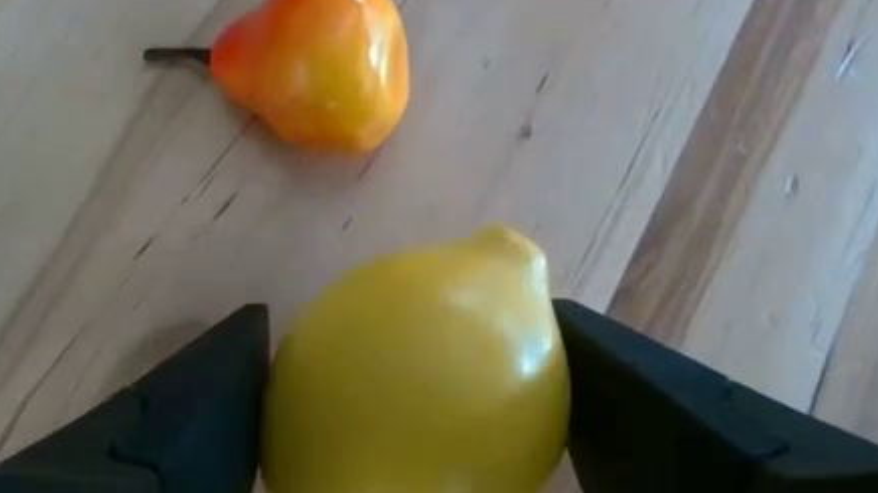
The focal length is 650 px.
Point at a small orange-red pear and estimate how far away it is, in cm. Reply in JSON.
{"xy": [313, 59], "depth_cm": 10.3}
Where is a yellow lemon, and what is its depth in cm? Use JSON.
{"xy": [415, 405], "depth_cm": 7.9}
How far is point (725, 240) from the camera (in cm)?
13.2
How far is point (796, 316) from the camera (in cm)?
13.0
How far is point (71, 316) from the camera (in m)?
0.116
